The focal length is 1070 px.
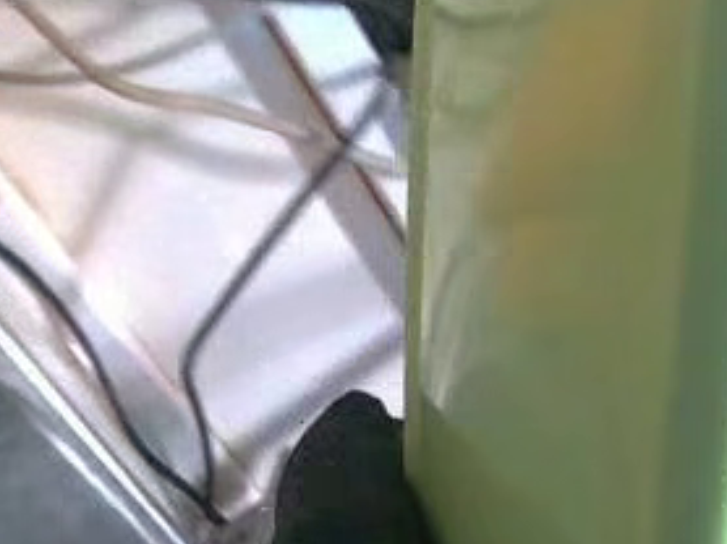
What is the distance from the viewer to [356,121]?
1.998ft

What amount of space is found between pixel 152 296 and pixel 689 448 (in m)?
0.599

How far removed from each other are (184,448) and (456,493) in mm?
596

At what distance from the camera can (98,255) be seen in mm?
624

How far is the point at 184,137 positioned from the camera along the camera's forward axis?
2.024 feet

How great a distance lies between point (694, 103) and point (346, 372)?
24.69 inches

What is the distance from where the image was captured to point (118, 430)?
615 millimetres

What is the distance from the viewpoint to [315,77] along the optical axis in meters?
0.600

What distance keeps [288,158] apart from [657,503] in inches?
22.84

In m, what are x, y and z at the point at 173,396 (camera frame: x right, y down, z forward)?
(-0.119, 0.079, 0.652)

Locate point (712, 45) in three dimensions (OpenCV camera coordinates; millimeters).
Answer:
(18, -11, 55)

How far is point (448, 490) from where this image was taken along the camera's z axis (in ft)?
0.234

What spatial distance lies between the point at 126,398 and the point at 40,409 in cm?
11.4

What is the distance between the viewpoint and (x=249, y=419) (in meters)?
0.675

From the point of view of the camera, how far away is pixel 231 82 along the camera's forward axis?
23.74 inches

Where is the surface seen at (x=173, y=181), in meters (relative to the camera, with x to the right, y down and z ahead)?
(-0.111, -0.051, 0.621)

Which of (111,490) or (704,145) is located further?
(111,490)

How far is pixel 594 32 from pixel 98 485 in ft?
1.679

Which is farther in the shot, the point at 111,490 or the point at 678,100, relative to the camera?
the point at 111,490

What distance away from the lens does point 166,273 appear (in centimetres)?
63.5
